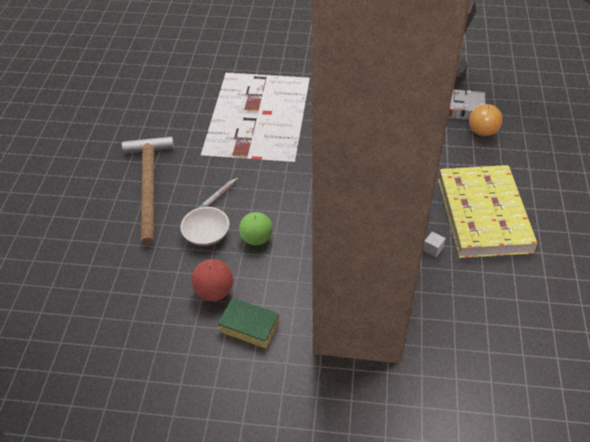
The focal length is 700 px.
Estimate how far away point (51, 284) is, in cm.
132.4
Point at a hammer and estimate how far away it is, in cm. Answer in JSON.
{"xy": [147, 180], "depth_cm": 146.6}
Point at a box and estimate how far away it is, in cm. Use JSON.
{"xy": [464, 103], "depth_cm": 160.3}
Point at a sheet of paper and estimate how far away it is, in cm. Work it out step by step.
Pixel: (257, 117)
Edges: (214, 113), (301, 119)
Apparent span = √((301 − 214)² + (119 − 113)²) = 87 px
True span ≈ 20.8 cm
Distance = focal length × true span ÷ apparent span = 700 × 20.8 ÷ 87 = 167.4 cm
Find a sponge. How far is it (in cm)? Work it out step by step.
Pixel: (248, 323)
Edges: (223, 313), (273, 331)
Apparent span = √((273 − 223)² + (331 − 313)²) = 53 px
True span ≈ 9.7 cm
Distance = focal length × true span ÷ apparent span = 700 × 9.7 ÷ 53 = 128.1 cm
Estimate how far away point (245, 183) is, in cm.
148.8
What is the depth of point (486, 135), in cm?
155.3
